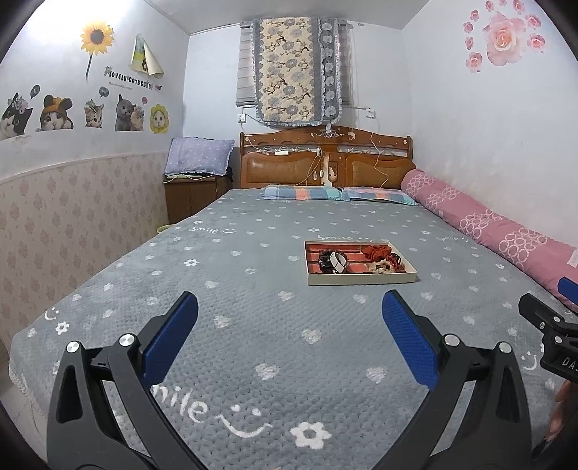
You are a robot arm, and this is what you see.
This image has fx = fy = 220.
(1) How far would I have to move to get from the surface at column 201, row 147 to the surface at column 387, row 363 in a straight line?
A. 87 in B. 129 in
Solution: A
(2) Is the surface at column 201, row 147 at less than 110 in from the camera?
A. Yes B. No
Solution: A
(3) Could you estimate how far the surface at column 399, row 123 is from the camera?
A. 41 in B. 149 in C. 78 in
Solution: C
